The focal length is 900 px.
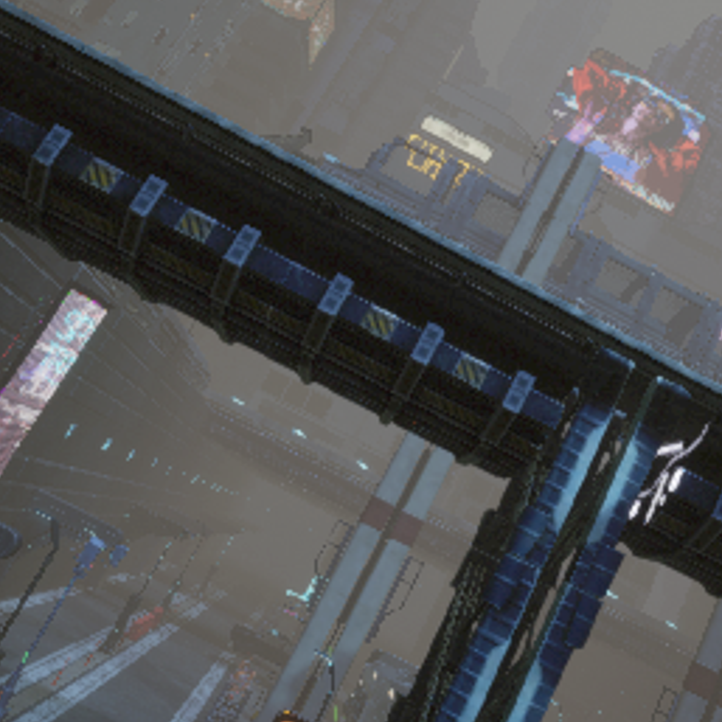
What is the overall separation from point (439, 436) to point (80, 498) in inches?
1300

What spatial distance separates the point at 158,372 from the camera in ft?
143

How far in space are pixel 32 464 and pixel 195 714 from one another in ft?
38.2

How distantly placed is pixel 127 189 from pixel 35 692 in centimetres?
2340

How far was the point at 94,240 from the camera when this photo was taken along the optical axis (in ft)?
41.0

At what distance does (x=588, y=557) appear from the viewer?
11.3 metres

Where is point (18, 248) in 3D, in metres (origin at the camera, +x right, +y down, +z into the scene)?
(-8.44, -2.91, 24.11)

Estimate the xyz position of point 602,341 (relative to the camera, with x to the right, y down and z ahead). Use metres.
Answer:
(3.30, -0.27, 11.82)

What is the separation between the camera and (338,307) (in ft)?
38.2

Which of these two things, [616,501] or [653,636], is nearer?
[616,501]

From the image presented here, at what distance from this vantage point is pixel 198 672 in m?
44.5

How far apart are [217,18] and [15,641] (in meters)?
49.0

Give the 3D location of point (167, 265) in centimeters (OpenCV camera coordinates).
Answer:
(-243, -127, 1215)

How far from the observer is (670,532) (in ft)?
39.2

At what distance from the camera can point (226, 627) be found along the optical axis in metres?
61.9

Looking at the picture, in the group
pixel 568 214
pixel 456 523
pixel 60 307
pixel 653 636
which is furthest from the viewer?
pixel 456 523

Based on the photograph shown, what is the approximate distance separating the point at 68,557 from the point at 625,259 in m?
30.7

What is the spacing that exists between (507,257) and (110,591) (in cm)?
3204

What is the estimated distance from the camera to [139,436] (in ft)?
157

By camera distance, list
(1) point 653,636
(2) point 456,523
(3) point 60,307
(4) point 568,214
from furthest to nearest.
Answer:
(2) point 456,523 > (1) point 653,636 > (4) point 568,214 > (3) point 60,307

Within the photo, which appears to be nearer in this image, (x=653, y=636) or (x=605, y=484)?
(x=605, y=484)

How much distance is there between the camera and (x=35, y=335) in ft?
88.2

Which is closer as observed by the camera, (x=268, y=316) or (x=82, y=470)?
(x=268, y=316)
